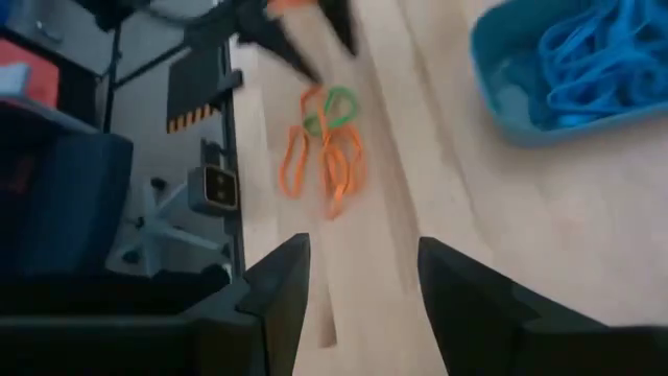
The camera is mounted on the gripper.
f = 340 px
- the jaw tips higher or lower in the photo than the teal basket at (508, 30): lower
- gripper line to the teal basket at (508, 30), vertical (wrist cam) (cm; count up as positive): 8.0
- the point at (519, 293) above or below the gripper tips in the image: below
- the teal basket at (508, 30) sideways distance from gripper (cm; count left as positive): -12.5
